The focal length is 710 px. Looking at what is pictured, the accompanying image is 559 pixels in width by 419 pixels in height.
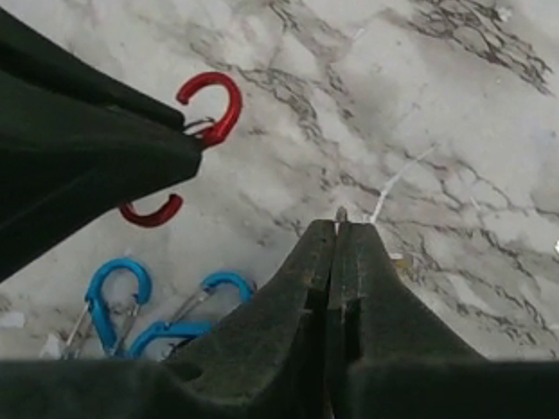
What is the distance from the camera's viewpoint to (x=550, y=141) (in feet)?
0.837

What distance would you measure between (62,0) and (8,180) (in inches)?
6.93

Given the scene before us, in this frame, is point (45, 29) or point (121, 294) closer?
point (121, 294)

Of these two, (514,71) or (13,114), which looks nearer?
(13,114)

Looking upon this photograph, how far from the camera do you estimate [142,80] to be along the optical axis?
296 mm

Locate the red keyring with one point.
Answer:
[218, 98]

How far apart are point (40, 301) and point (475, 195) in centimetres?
16.9

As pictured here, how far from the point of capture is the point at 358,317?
0.304ft

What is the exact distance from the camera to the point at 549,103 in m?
0.258

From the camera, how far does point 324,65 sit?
0.281 meters

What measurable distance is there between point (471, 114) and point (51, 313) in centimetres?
17.7

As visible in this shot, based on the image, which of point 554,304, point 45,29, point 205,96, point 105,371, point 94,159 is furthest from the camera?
point 45,29

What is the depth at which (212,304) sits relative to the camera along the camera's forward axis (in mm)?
270

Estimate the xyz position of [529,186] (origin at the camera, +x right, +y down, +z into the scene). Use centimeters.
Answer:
(9.2, -0.8, 25.4)

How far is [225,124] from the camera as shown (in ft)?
0.702

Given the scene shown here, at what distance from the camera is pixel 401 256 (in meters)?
0.259

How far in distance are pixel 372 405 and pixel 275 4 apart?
274 mm

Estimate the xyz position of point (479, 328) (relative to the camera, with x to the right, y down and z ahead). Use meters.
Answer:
(0.071, 0.042, 0.248)
